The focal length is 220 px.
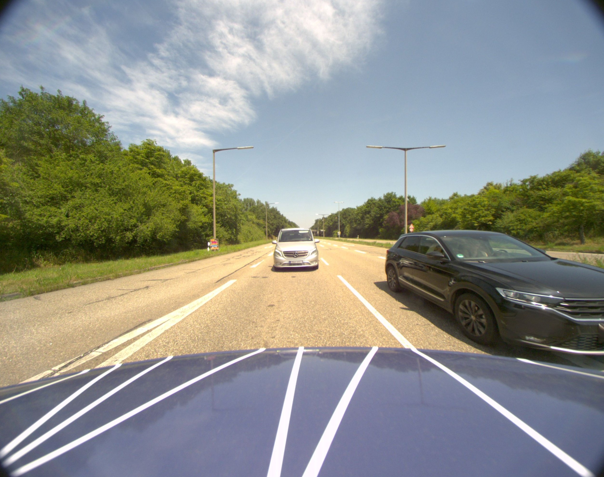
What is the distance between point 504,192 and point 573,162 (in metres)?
6.87

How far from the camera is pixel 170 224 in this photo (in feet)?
48.5

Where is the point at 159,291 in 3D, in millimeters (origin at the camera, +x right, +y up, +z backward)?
(-4420, -1646, -6759)

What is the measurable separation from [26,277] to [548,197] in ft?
136

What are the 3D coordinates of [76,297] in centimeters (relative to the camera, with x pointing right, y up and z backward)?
(-643, -169, -624)

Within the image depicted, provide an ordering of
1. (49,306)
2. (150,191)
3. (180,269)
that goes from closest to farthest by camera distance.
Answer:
1. (49,306)
2. (180,269)
3. (150,191)

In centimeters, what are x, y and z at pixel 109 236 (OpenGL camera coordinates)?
(-1119, 13, -1271)

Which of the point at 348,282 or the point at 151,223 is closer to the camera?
the point at 348,282

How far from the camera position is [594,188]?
60.6 ft

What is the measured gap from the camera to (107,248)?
14543mm

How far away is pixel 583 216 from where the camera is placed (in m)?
19.2

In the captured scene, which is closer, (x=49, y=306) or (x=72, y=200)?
(x=49, y=306)

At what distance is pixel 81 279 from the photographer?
7.74 metres

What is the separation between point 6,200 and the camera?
39.7 ft

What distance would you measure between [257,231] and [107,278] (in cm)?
5591

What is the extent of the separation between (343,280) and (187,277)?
246 inches

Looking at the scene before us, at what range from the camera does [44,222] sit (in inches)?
418

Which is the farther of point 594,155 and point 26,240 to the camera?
point 594,155

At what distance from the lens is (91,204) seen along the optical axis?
12.7 m

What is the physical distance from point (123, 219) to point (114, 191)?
2.30 meters

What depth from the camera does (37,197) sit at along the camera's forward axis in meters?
11.0

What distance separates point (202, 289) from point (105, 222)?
9895 mm

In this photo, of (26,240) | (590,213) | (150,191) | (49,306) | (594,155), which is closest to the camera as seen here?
(49,306)
